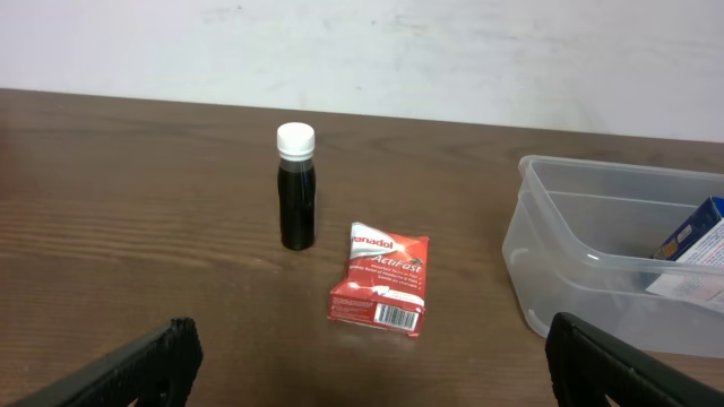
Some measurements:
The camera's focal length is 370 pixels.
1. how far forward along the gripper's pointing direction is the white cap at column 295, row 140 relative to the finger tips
About 20.8 cm along the axis.
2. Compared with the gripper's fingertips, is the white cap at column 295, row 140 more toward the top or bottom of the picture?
The white cap at column 295, row 140 is nearer the top of the picture than the gripper's fingertips.
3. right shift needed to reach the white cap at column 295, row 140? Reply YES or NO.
NO
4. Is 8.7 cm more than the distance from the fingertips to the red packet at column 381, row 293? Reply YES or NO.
NO
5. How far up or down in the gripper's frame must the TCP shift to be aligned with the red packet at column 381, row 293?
It's 10.3 cm down in the gripper's frame.
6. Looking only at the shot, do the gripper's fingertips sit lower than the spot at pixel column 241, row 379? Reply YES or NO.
NO.
